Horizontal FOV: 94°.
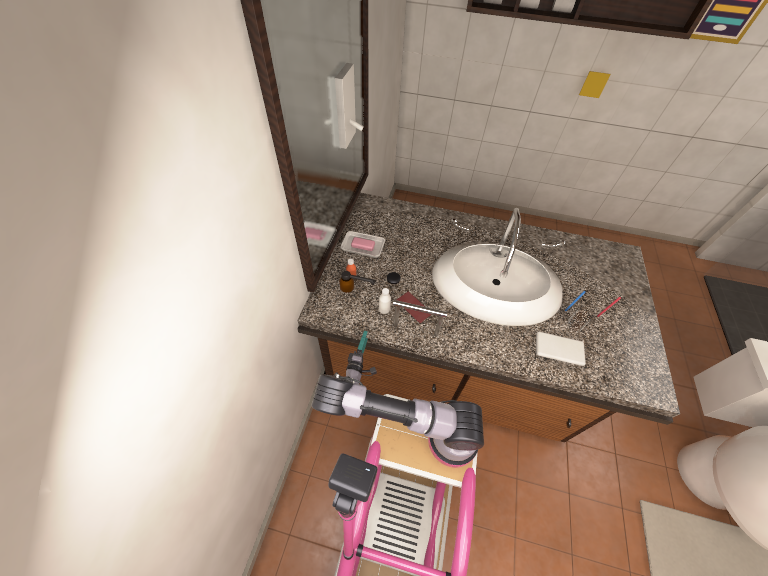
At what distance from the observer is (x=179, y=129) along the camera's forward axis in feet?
2.523

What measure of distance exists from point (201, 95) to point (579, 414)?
6.808 ft

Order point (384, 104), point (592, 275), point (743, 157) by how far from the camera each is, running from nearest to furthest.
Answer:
point (592, 275)
point (384, 104)
point (743, 157)

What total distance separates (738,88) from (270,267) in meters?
3.234

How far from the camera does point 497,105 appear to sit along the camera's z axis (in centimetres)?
286.3

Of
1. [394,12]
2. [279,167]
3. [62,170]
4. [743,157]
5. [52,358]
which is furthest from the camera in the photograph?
[743,157]

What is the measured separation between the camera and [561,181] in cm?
322.5

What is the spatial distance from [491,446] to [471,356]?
3.081 feet

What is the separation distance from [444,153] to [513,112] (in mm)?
662

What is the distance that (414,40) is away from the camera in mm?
2657

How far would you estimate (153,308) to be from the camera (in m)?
0.810

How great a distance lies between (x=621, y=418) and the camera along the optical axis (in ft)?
7.862

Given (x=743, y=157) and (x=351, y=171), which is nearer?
(x=351, y=171)

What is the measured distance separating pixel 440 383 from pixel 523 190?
2.246m

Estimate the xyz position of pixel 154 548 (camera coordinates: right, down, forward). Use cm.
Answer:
(-64.8, 73.6, 101.7)

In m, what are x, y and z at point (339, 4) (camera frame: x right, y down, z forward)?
(-0.171, -1.090, 1.384)

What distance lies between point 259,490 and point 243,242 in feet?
4.330

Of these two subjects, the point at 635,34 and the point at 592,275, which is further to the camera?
the point at 635,34

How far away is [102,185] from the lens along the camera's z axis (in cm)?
62.8

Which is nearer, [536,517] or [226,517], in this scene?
[226,517]

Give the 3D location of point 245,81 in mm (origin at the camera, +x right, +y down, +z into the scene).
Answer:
(-366, -546, 952)

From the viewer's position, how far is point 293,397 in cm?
197.4

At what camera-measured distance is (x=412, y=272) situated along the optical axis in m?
1.962
